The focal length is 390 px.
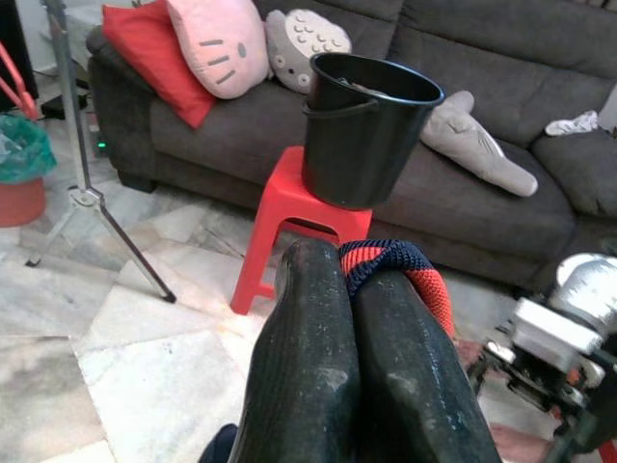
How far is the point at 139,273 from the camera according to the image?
45.04 inches

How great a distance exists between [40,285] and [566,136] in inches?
72.29

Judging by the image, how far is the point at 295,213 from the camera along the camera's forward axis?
0.954 metres

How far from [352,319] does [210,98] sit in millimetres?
1246

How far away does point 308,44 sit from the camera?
1313mm

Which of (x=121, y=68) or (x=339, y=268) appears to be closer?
(x=339, y=268)

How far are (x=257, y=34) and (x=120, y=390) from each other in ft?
3.548

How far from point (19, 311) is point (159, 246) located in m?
0.400

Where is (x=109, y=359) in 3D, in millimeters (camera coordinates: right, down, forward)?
(-490, 311, 932)

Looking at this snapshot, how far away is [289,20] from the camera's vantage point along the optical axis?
4.299 feet

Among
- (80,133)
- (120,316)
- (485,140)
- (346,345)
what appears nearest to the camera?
(346,345)

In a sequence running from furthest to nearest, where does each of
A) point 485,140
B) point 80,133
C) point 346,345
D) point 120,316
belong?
point 485,140
point 120,316
point 80,133
point 346,345

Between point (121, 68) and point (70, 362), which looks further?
point (121, 68)

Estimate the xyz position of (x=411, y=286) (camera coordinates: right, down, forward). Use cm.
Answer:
(1.9, 1.1, 7.4)

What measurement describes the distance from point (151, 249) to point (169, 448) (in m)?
0.609

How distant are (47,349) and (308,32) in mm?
1201

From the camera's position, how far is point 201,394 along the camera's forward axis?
0.924 metres

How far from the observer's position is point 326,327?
0.062 m

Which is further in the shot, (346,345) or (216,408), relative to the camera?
(216,408)

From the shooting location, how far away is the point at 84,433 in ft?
2.649

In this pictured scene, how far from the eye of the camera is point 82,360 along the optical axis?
0.915m

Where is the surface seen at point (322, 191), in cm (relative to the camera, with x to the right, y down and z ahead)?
(2.4, -9.2, 92.2)

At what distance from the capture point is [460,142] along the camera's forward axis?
1217 mm
